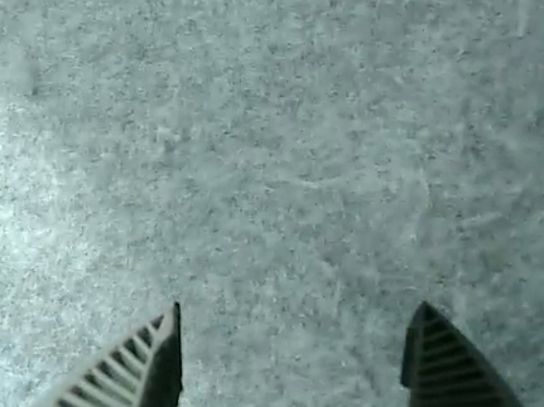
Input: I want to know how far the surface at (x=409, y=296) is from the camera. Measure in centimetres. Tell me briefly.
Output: The camera sees the surface at (x=409, y=296) at a depth of 21.9 cm.
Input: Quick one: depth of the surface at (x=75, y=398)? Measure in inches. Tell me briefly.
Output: From the viewpoint of this photo, the surface at (x=75, y=398) is 3.6 in away.
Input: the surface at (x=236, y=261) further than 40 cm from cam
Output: nope
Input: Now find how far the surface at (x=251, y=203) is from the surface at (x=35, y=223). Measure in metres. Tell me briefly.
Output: The surface at (x=35, y=223) and the surface at (x=251, y=203) sit about 0.101 m from each other.
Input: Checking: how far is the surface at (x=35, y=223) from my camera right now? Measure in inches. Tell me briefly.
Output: The camera is separated from the surface at (x=35, y=223) by 10.1 in.
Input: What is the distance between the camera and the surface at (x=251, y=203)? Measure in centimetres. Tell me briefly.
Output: Measured from the camera, the surface at (x=251, y=203) is 24.3 cm away.
